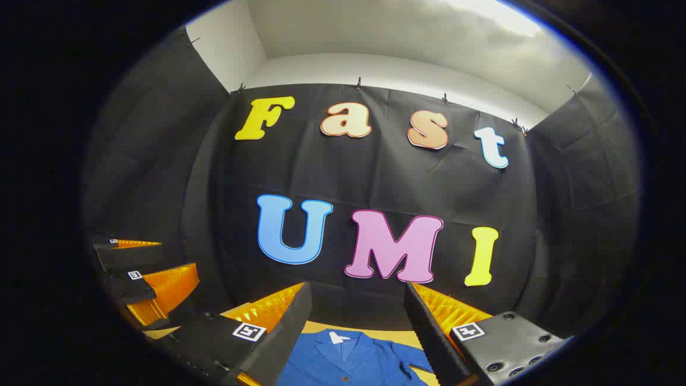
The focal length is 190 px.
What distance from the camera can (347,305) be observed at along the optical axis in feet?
2.172

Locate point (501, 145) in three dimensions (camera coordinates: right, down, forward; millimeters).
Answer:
(890, -326, 755)

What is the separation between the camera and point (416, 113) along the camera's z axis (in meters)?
0.847

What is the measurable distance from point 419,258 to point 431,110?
85.1 centimetres

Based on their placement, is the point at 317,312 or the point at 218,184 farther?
the point at 218,184

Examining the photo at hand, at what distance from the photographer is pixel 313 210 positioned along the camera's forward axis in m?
0.742

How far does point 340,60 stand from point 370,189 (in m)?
1.159

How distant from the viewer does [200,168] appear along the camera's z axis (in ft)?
2.467

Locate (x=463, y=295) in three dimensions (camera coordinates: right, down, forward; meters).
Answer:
(0.522, 0.507, 0.585)

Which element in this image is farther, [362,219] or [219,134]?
[219,134]

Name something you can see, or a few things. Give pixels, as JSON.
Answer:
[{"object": "white ceiling", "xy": [392, 26]}]

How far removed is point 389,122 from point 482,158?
1.699 feet

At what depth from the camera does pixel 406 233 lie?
0.681m

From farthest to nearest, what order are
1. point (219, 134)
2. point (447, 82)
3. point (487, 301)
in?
point (447, 82), point (219, 134), point (487, 301)

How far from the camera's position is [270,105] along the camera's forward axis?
0.897 metres

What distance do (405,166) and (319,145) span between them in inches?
15.27

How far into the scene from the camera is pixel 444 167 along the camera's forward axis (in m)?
0.748

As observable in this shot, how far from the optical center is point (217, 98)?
0.838 m
